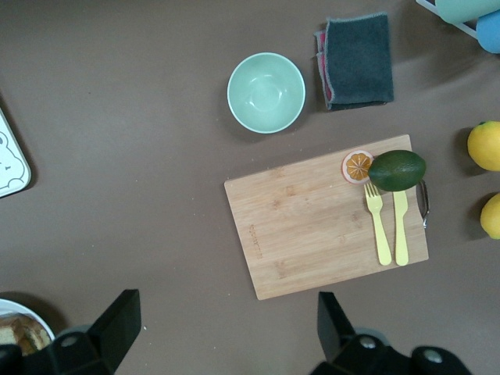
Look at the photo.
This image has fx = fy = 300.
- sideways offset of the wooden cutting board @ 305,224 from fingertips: 11.0 cm to the right.
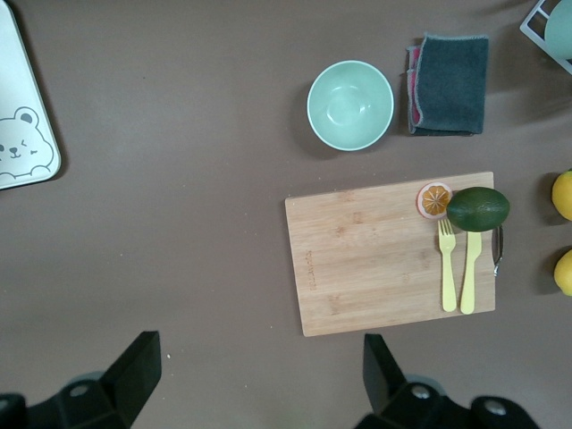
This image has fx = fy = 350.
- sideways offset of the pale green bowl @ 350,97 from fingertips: 10.7 cm to the right.
